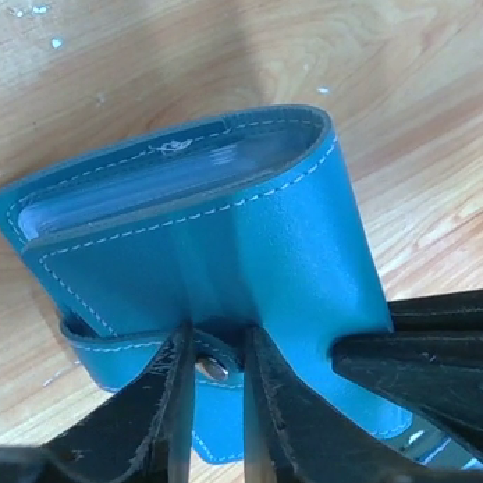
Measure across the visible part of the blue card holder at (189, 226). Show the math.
Actual size ≈ 7.4 cm
Edges: (72, 344), (370, 254)
Apparent size = √((370 − 72)² + (344 − 254)²) = 311 px
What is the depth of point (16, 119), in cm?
13.0
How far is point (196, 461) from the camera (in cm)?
23.1
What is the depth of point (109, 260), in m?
0.128
